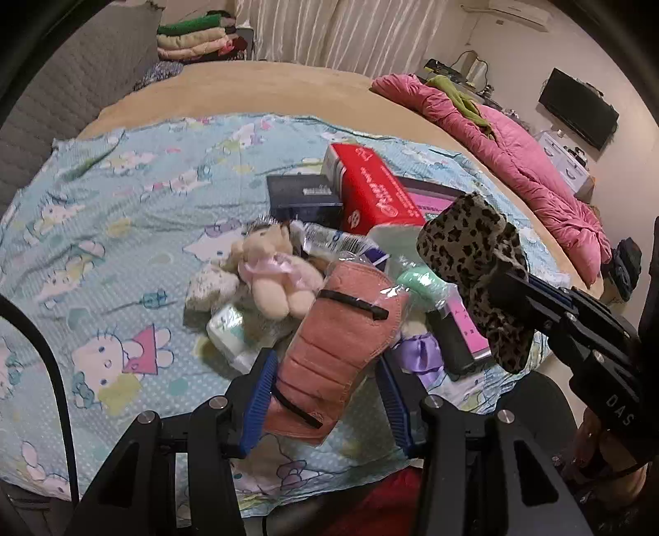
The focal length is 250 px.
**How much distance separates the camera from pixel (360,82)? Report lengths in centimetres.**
107.5 cm, roughly.

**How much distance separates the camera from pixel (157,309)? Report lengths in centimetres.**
19.7 cm, roughly.

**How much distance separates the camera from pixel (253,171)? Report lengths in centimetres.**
36.1 cm, roughly.

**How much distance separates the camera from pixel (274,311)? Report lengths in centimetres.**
16.4 cm, roughly.

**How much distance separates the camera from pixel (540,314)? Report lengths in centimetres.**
8.8 cm, roughly.

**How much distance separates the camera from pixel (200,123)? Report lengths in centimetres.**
41.9 cm, roughly.

